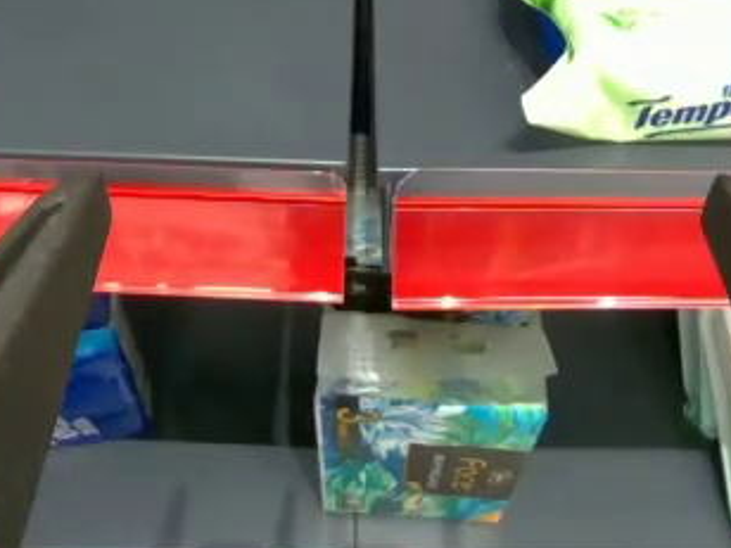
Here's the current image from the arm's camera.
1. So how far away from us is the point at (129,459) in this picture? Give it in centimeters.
Roughly 63.5 centimeters
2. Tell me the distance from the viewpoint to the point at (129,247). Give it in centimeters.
Roughly 25.6 centimeters
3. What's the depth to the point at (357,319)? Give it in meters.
Roughly 0.459 meters
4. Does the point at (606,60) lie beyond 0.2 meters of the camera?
Yep
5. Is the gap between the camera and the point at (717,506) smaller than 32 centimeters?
Nope
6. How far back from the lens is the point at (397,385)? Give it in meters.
Roughly 0.450 meters
